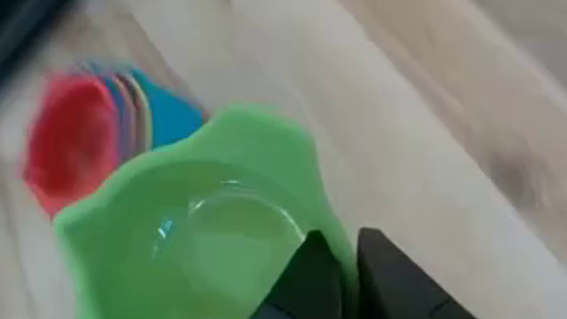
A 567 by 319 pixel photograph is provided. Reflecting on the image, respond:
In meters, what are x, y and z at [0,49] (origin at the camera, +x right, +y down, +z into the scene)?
(-0.209, -0.081, 0.410)

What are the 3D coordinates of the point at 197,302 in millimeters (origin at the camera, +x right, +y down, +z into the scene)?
(-19, 32, 125)

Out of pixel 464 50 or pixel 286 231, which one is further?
pixel 464 50

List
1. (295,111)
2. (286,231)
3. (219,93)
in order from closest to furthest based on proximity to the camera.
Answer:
(286,231)
(295,111)
(219,93)

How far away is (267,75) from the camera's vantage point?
11.56 inches

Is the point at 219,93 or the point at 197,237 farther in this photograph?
the point at 219,93

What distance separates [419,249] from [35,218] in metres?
0.26

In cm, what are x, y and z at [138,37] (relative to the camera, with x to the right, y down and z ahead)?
(-9.1, -7.7, 35.3)

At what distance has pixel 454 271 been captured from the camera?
223 mm

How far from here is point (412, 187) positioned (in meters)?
0.24

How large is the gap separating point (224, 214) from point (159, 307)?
2.6 cm

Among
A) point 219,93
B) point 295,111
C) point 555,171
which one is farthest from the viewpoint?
point 219,93

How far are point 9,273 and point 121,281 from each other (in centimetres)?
28.6

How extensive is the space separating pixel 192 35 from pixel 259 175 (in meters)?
0.23

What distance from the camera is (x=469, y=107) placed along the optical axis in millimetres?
235

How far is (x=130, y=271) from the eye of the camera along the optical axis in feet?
0.41

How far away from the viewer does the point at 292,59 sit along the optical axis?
288 mm

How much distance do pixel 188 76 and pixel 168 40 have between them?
0.106 feet

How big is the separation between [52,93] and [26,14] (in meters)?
0.15

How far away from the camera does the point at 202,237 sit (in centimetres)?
12.5

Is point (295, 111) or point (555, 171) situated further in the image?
point (295, 111)

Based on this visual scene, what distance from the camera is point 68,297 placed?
13.09 inches

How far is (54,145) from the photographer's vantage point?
28.5 centimetres
